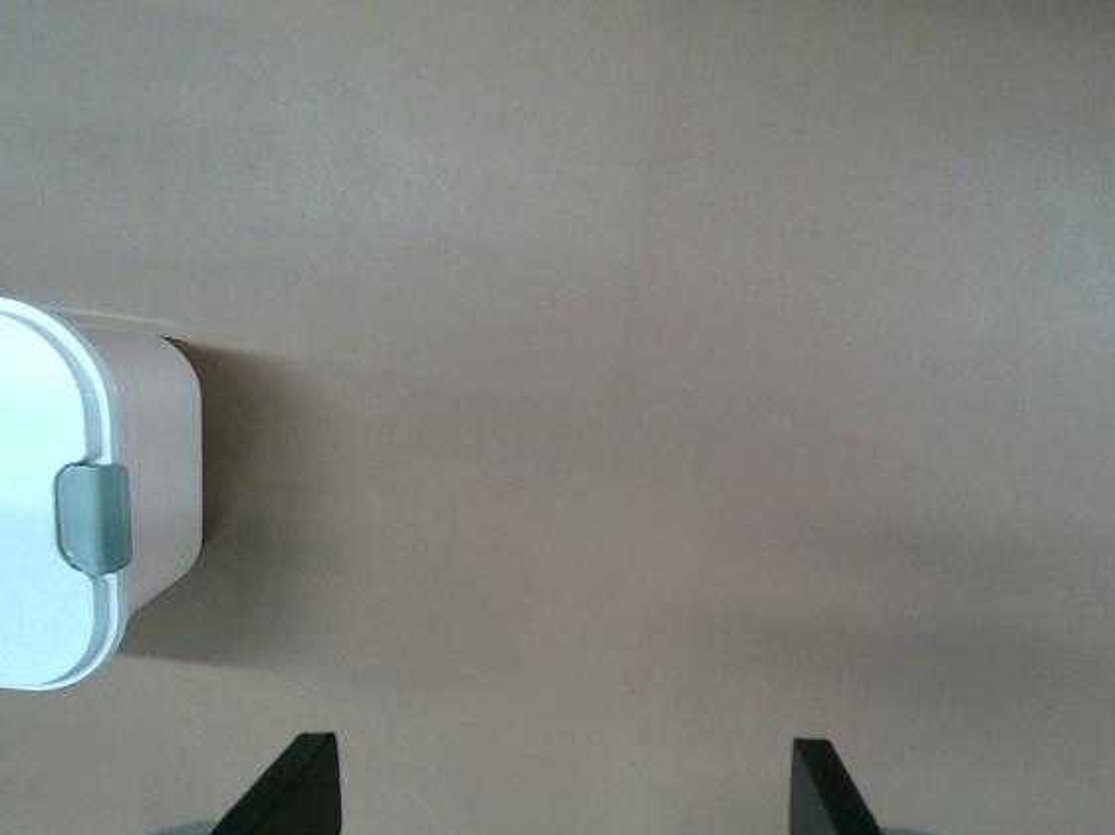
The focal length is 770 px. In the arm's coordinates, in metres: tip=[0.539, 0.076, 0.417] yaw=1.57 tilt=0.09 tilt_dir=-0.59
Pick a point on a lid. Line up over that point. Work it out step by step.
Lid: at (56, 480)
Going straight down, the gripper lands at: (630, 454)
Offset right in the image ≈ -0.320 m
Offset up in the image ≈ 0.012 m, after correcting for the viewing angle (in raw pixels, the point is below the landing spot)
Image right, in the arm's axes = (cos(yaw), sin(yaw)) = (cos(1.57), sin(1.57)) = (0.001, 1.000)
Image up, in the arm's axes = (-sin(yaw), cos(yaw)) = (-1.000, 0.001)
Move = offset right × image right + offset up × image up = -0.320 × (0.001, 1.000) + 0.012 × (-1.000, 0.001) = (-0.012, -0.320) m
Target = tip + move = (0.539, 0.076) + (-0.012, -0.320) = (0.527, -0.244) m
Length of the move = √((-0.012)² + (-0.320)²) = 0.320 m
Already lined up (within 0.02 m)? 0.320 ≥ 0.02, so no
